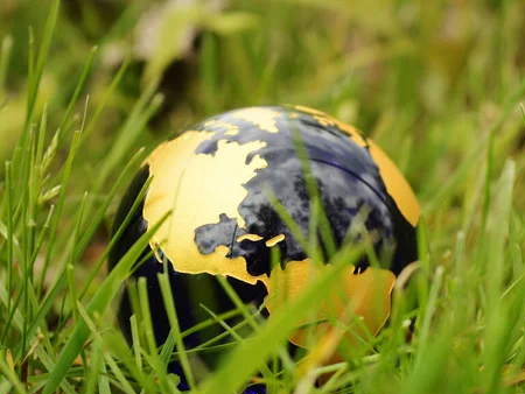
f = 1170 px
(1) How wide does the toy globe @ (265, 223) measure? I need it in cm.
Solution: 7.8
